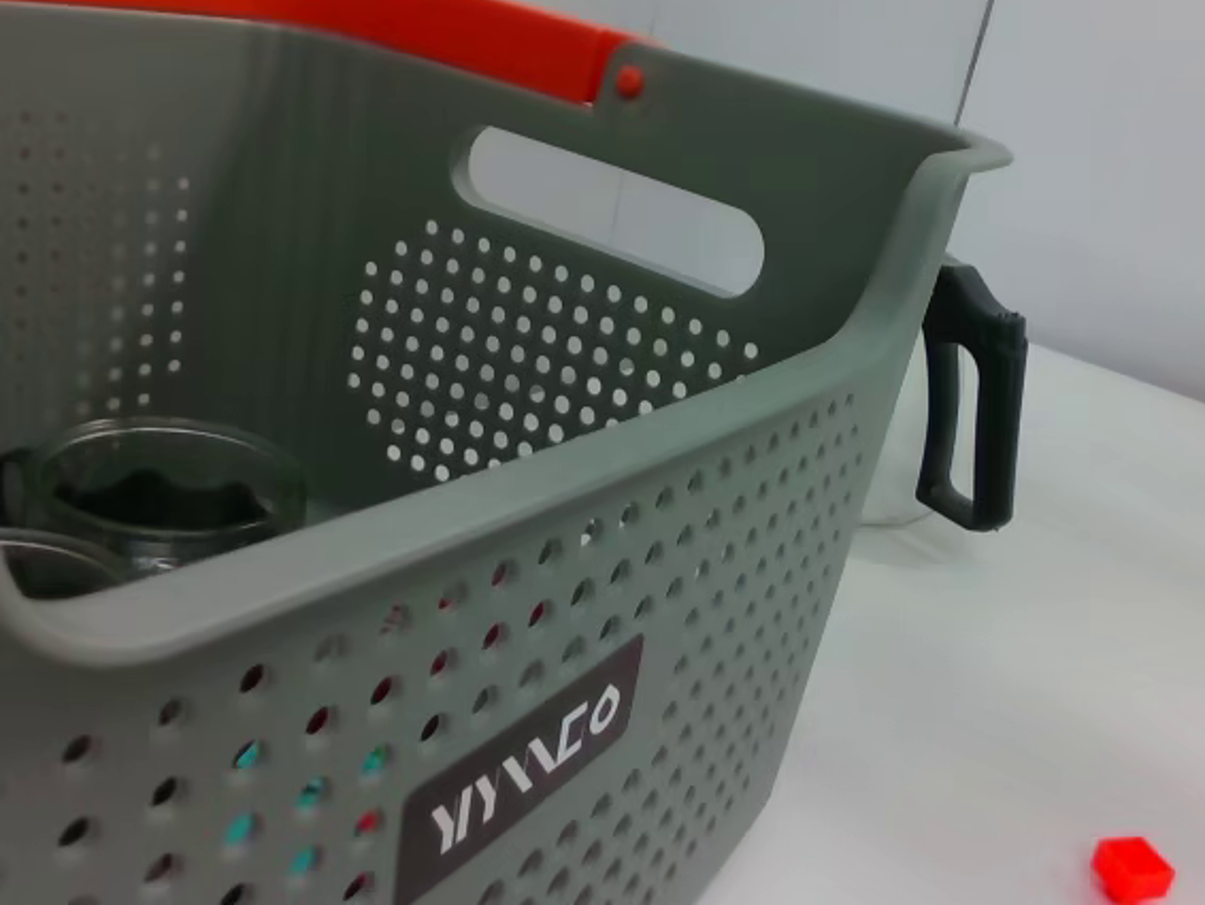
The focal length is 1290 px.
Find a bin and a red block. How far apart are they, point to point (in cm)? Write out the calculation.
Bin: at (703, 522), depth ≈ 23.0 cm
Red block: at (1133, 867), depth ≈ 35.7 cm
Difference across the image ≈ 16.1 cm
Depth difference = 35.7 - 23.0 = 12.7 cm
Straight-line distance = √(difference across the image² + depth difference²) = √(16.1² + 12.7²) = 20.5 cm
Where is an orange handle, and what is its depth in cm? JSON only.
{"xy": [320, 1], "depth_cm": 41.5}
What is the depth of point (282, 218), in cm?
43.4
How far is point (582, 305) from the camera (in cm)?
40.7
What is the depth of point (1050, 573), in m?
0.558
